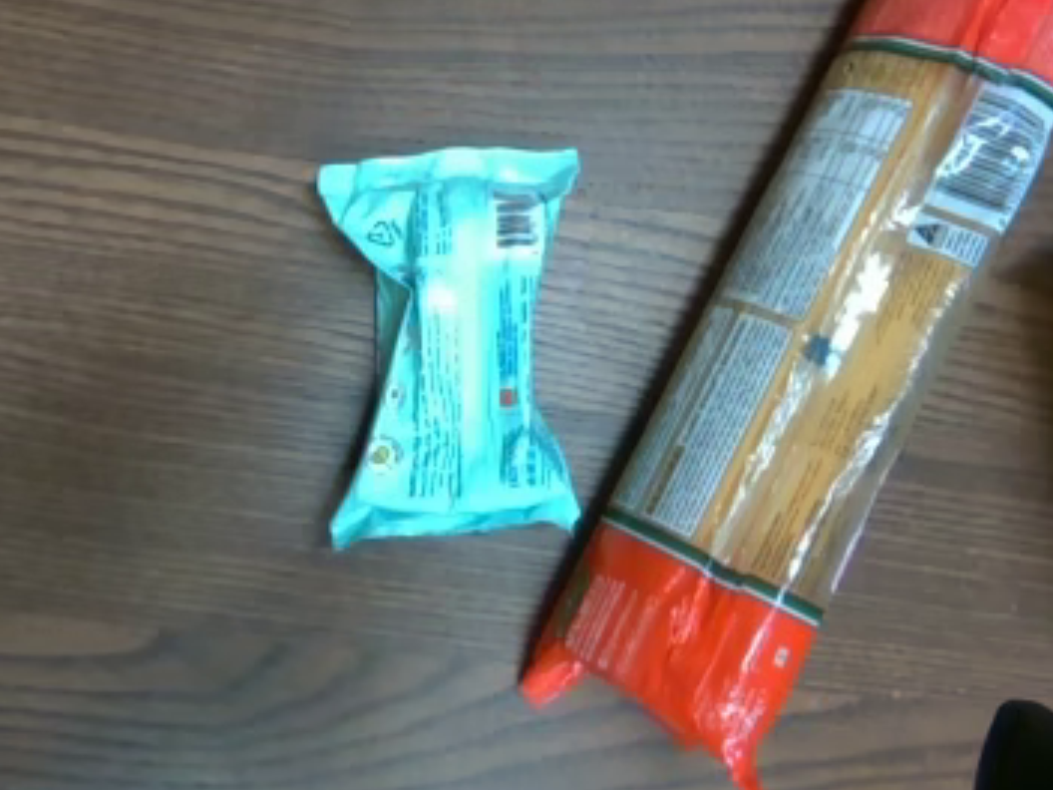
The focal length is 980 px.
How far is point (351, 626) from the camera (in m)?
0.334
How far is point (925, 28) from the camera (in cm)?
31.3
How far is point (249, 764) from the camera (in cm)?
33.1
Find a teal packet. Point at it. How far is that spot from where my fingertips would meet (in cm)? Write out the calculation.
Where the fingertips would meet: pixel (440, 756), depth ≈ 9.5 cm
Teal packet: pixel (450, 213), depth ≈ 30.3 cm
Forward = object depth − fingertip depth = 30.3 − 9.5 = 20.8 cm
Right of the fingertips ≈ 0.1 cm
Down from the fingertips ≈ -9.5 cm
Total distance = √(forward² + right² + down²) = √(20.8² + 0.1² + (-9.5)²) = 22.9 cm
